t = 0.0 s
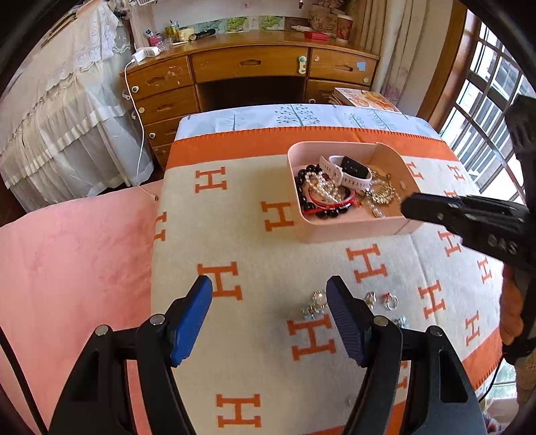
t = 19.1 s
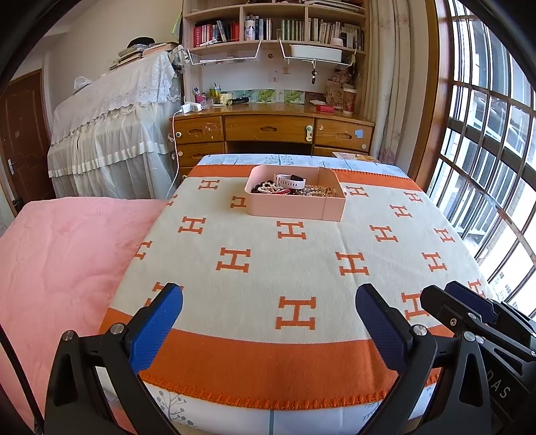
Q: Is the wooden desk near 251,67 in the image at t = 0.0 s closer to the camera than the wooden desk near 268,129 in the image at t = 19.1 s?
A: Yes
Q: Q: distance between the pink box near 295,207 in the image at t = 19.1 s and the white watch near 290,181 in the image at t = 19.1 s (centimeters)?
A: 6.2 cm
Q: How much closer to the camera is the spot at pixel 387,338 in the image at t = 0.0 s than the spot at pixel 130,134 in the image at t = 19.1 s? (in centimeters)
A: 90.0 cm
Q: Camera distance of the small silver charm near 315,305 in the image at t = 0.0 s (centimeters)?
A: 20.2 cm
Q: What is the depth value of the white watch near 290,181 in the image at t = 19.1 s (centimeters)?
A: 38.4 cm
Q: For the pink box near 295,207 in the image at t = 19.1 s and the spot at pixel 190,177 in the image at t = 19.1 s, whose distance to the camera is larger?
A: The spot at pixel 190,177 in the image at t = 19.1 s
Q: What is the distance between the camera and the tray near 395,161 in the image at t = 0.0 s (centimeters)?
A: 25.6 cm
